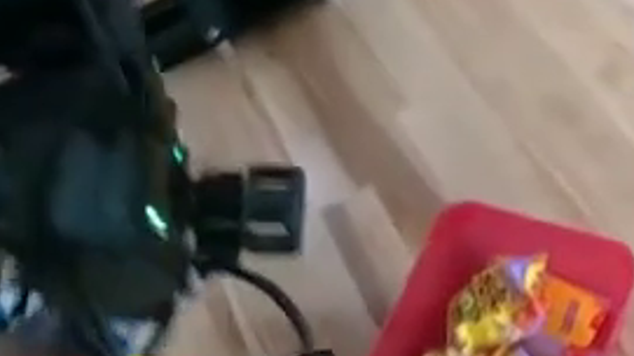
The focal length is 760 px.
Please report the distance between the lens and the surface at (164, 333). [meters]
0.553 m
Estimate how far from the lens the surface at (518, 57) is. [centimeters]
59.7 cm
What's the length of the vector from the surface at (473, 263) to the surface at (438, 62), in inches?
8.0 in
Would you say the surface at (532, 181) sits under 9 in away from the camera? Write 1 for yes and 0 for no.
0
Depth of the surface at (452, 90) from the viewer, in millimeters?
602 mm
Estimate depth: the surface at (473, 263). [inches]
19.2 in
